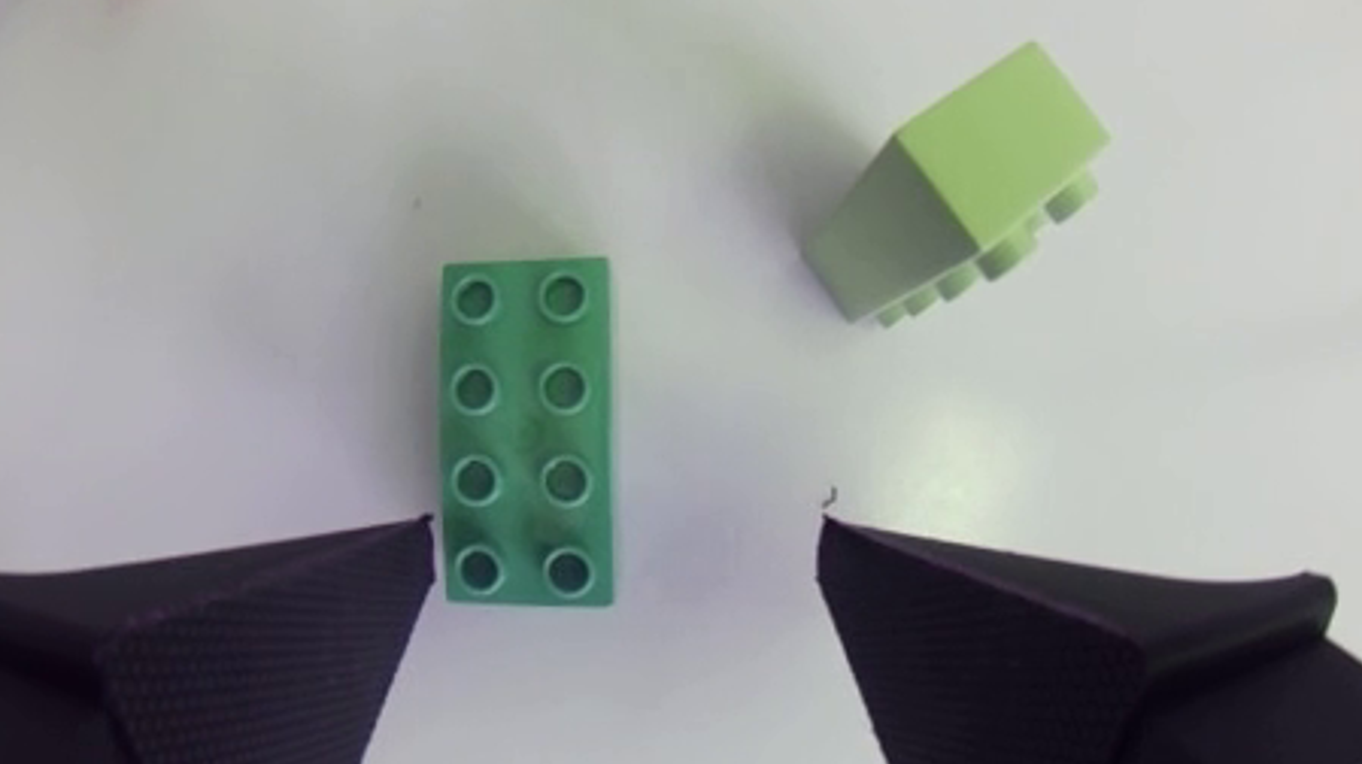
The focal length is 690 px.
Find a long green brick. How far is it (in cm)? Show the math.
Pixel: (526, 432)
Endpoints: (526, 262), (526, 604)
Span in the image = 604 - 262 = 342 px
True span ~ 6.1 cm
Distance from the camera = focal length * true span / span in the image = 690 * 6.1 / 342 = 12.3 cm
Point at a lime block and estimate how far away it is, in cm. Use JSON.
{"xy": [960, 183], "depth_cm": 7.8}
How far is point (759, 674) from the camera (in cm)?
13.3
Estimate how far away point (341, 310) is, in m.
0.144
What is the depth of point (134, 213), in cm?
14.9
